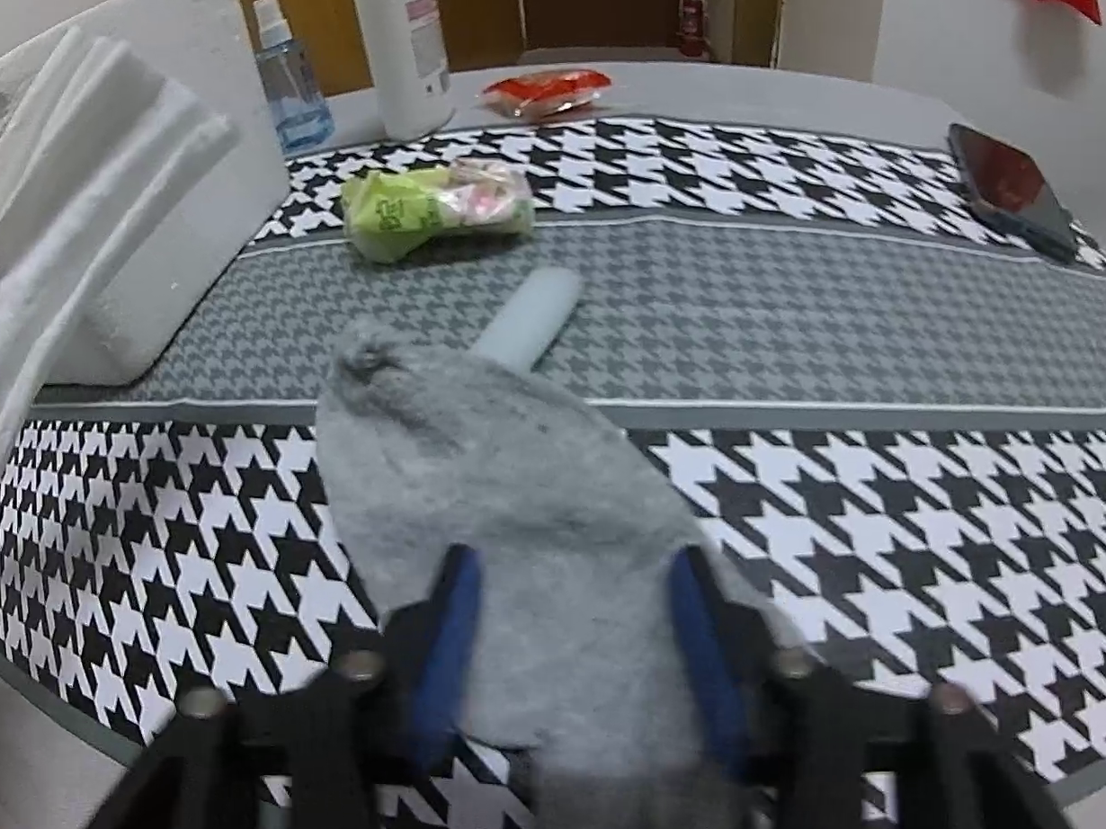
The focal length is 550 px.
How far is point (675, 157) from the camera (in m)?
0.271
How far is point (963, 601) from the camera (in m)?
0.116
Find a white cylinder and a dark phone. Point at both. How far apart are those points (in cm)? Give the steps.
White cylinder: pixel (525, 327), depth ≈ 17.5 cm
Dark phone: pixel (1010, 189), depth ≈ 24.1 cm
Difference in the image plane ≈ 30.9 cm
Depth difference = 24.1 − 17.5 = 6.6 cm
Distance = √(difference in the image plane² + depth difference²) = √(30.9² + 6.6²) = 31.6 cm
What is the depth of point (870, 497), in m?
0.139
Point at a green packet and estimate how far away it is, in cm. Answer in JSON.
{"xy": [390, 213], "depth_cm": 20.2}
